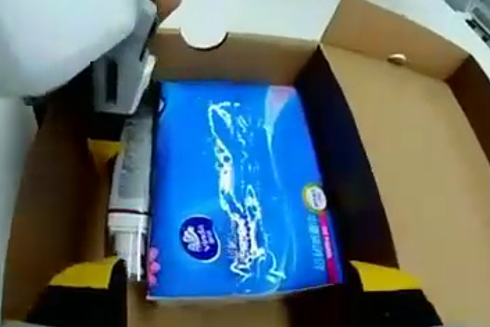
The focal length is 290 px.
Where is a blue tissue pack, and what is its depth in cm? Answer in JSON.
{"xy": [236, 191], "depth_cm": 14.5}
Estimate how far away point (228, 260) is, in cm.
12.3
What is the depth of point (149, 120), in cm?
19.8
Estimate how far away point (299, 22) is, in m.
0.369
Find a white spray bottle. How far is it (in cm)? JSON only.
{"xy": [129, 177], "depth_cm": 17.1}
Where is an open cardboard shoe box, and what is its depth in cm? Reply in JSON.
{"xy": [215, 52], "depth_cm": 17.9}
